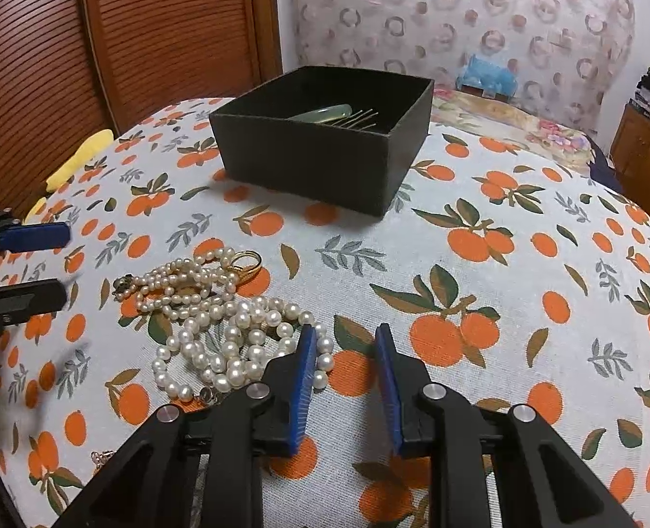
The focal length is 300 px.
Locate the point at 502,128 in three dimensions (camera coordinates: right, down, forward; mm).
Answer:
(655, -510, 884)

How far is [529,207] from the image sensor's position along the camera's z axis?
17.8cm

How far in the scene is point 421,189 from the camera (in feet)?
0.64

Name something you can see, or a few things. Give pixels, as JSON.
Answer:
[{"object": "metal hair comb", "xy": [361, 118]}, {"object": "yellow cloth", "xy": [82, 156]}, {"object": "green jade bangle", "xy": [322, 114]}, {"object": "small pink trinket", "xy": [101, 458]}, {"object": "gold ring", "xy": [245, 259]}]

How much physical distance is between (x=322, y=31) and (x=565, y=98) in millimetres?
1717

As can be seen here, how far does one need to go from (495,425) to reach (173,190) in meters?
0.26

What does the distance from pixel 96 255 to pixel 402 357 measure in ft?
0.74

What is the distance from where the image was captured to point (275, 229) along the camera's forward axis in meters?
0.18

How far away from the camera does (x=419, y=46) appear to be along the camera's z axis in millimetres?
1479

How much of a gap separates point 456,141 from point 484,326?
183mm

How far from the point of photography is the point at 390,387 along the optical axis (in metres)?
0.08

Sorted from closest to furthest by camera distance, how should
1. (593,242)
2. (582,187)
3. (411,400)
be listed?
(411,400)
(593,242)
(582,187)

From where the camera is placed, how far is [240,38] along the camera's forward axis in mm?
957

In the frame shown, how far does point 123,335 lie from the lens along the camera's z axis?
0.455 feet

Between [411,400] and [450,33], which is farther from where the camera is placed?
[450,33]

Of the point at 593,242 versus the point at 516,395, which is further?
the point at 593,242

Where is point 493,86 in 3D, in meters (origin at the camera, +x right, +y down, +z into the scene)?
(0.997, -1.078, 1.352)

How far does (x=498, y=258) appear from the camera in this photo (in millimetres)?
152
